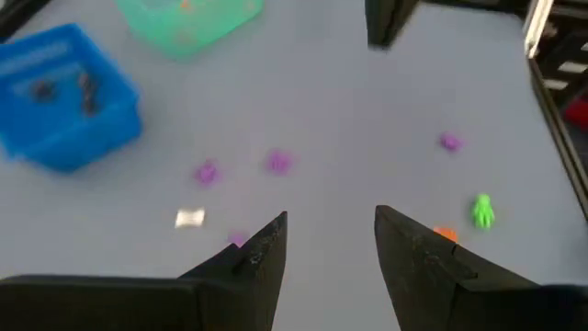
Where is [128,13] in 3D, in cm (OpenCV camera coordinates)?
(-21.7, -20.0, 37.9)

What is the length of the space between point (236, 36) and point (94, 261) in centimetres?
33.0

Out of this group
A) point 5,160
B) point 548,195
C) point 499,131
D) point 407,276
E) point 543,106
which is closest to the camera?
point 407,276

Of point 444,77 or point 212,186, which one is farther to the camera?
point 444,77

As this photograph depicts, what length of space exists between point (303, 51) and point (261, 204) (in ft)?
0.79

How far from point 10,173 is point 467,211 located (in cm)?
45.9

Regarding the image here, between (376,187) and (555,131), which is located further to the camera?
(555,131)

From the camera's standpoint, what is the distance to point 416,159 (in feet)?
1.09

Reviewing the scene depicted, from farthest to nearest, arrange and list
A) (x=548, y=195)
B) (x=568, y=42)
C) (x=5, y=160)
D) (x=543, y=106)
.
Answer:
1. (x=568, y=42)
2. (x=543, y=106)
3. (x=548, y=195)
4. (x=5, y=160)

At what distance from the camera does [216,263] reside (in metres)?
0.07

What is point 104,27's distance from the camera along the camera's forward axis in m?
0.41

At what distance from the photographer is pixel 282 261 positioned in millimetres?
93

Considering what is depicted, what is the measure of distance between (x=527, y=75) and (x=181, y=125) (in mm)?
479

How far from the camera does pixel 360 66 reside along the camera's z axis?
40.8 cm

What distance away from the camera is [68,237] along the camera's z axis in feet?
0.86

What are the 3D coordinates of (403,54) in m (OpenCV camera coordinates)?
(0.155, -0.164, 0.428)

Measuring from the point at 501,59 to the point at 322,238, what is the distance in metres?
0.40

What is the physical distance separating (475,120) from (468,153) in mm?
55

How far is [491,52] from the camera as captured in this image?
0.45 m

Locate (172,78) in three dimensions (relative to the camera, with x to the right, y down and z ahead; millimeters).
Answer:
(-156, -113, 371)

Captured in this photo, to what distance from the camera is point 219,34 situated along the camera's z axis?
16.34 inches

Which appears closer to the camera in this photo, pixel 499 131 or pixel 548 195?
pixel 548 195

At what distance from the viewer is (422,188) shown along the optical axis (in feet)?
1.03
